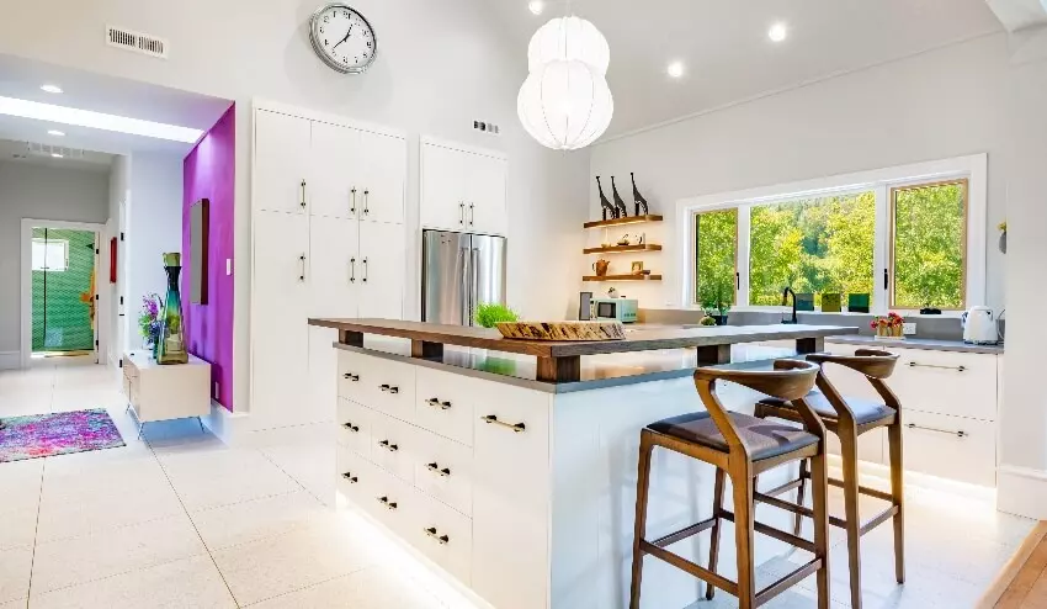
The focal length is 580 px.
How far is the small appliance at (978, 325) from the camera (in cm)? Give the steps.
Edges: (980, 305), (980, 344)
True size ≈ 23.0 cm
Size in the image = 344 - 305 = 39 px
Distance from the camera = focal length × true size / size in the image = 580 × 23.0 / 39 = 342.1 cm
